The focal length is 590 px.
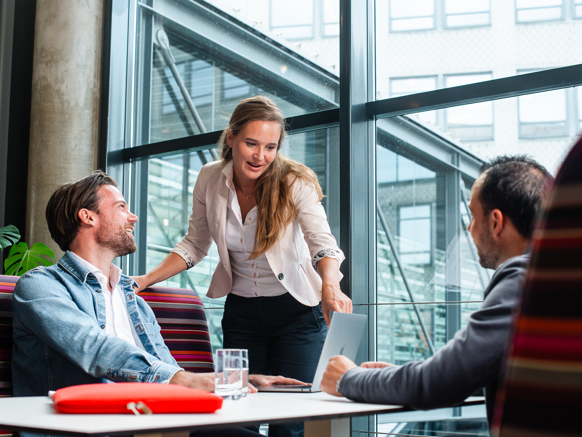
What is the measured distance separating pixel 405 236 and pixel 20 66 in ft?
9.43

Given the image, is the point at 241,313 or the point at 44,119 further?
the point at 44,119

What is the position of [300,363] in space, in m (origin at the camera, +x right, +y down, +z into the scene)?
(0.03, 0.51, 2.05)

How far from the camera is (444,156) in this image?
2935 mm

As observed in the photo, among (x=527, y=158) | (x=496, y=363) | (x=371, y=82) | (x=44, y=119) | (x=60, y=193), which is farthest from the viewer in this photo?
(x=44, y=119)

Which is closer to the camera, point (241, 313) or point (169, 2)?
point (241, 313)

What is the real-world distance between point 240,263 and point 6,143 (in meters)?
2.49

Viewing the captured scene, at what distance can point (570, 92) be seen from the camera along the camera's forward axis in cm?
260

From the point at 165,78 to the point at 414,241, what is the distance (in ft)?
6.97

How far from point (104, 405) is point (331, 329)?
57 cm

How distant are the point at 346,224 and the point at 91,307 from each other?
1.55 metres

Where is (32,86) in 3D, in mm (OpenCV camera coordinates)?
(-1739, -887, 3993)

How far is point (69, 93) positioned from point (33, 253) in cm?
117

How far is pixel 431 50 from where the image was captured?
119 inches

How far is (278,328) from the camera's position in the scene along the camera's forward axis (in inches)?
83.3

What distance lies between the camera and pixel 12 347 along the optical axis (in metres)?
1.63

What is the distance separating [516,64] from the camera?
9.07ft

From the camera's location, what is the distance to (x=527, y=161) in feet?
3.61

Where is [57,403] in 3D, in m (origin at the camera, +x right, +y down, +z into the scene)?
(-0.37, 0.29, 0.93)

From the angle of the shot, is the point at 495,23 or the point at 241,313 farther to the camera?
the point at 495,23

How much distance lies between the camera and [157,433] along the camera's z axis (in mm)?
797

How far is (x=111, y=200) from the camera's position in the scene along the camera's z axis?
1.95 meters

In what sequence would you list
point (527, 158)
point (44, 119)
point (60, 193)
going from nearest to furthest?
point (527, 158), point (60, 193), point (44, 119)
